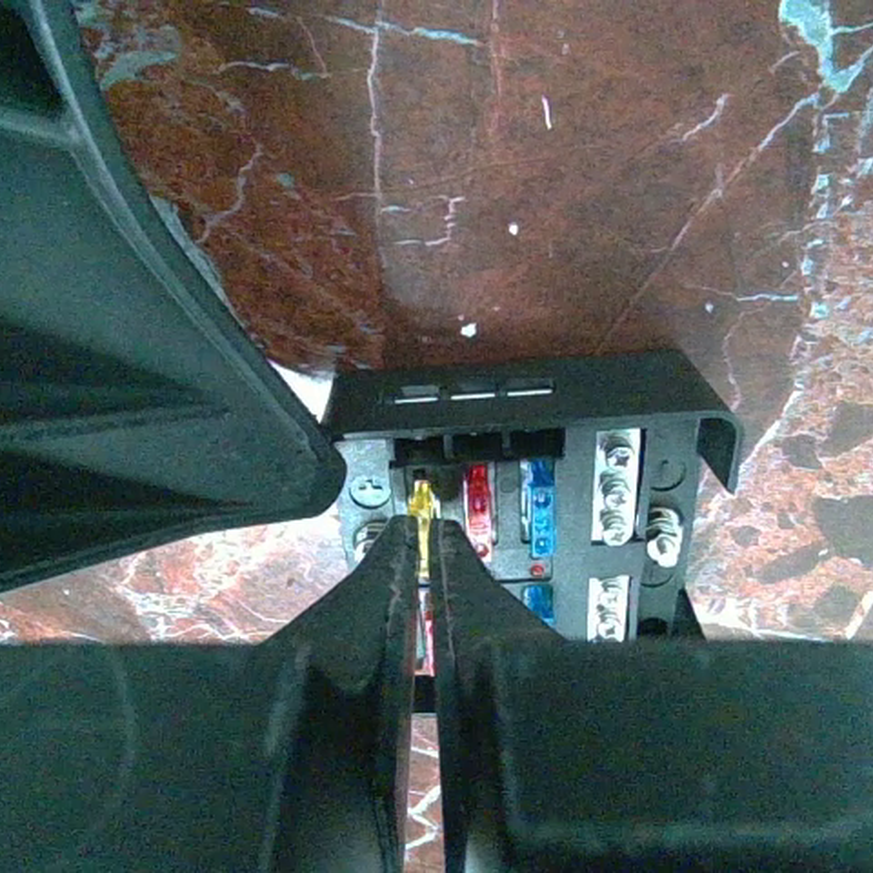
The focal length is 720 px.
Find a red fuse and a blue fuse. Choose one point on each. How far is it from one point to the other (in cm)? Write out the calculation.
Red fuse: at (475, 482), depth ≈ 15.3 cm
Blue fuse: at (541, 473), depth ≈ 15.3 cm
Gap across the image ≈ 1.4 cm
Depth gap = 15.3 − 15.3 = 0.0 cm
Distance = √(gap across the image² + depth gap²) = √(1.4² + 0.0²) = 1.4 cm
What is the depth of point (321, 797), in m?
0.044
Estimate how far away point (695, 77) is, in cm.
13.8
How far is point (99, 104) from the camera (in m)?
0.081
